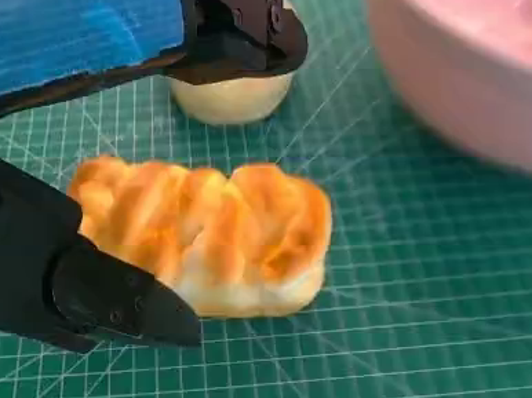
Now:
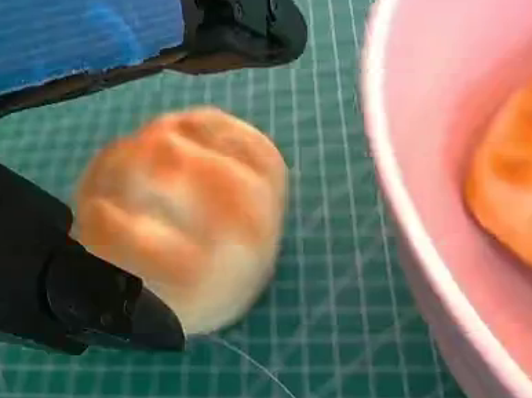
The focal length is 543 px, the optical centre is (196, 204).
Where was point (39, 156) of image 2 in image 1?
hidden
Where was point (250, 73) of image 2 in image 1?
out of view
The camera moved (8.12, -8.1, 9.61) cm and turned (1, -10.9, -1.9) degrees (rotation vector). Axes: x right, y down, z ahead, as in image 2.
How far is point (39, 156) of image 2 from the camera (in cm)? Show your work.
Same point in image 1: hidden, so can't triangulate
Depth ≈ 24.9 cm
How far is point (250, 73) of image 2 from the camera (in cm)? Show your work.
Same point in image 1: out of view, so can't triangulate
Depth ≈ 25.5 cm
